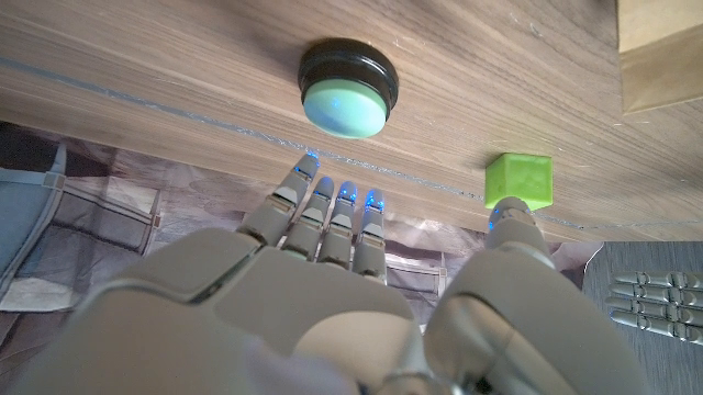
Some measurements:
Which is closer to where the photo was taken from, point (301, 75) or point (194, 226)?
Answer:
Point (301, 75)
closest to cam between point (639, 132) and point (602, 165)?
Answer:
Point (639, 132)
Guess how far point (98, 105) is from the lens.
Answer:
12.4 inches
Checking: how far is point (119, 255) from my camera right now?
Answer:
18.2 inches
what depth is point (476, 206) at
Answer:
21.2 inches
Could you tell me how far apart point (602, 165) and point (639, 132) really are?
Answer:
3.0 inches
